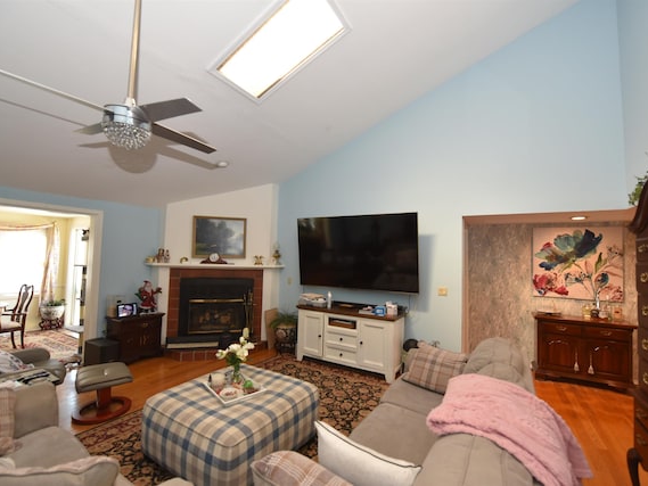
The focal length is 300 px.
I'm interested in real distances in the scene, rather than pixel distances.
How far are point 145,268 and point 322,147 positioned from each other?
10.7 ft

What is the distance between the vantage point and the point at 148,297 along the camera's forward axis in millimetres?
4391

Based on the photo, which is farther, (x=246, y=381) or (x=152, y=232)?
(x=152, y=232)

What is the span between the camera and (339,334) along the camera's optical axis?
3965mm

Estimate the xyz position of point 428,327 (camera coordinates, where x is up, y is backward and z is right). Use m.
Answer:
(-1.05, -3.78, 1.31)

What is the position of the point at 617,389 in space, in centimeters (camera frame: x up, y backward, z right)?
(-165, -339, 331)

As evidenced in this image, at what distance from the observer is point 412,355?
2.62m

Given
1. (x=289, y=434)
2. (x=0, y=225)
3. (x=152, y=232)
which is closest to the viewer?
(x=289, y=434)

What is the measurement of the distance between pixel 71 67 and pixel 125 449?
273cm

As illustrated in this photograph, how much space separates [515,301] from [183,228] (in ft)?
16.4

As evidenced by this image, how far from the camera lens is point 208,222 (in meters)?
4.77

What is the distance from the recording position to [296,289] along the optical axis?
482 cm

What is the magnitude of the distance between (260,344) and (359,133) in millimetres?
3504

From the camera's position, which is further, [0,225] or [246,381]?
[0,225]

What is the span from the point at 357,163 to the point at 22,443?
162 inches

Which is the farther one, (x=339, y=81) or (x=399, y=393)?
(x=339, y=81)

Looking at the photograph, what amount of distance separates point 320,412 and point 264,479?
1999 millimetres

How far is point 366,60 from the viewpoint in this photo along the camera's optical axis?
9.48 feet

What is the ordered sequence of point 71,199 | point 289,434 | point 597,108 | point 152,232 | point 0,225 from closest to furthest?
point 289,434, point 597,108, point 71,199, point 152,232, point 0,225

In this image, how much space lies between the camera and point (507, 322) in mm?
4311

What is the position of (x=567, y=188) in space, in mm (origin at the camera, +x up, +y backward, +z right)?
(564, -3123, 2520)

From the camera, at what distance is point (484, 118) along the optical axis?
3.54 meters

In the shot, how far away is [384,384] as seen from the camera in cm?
352
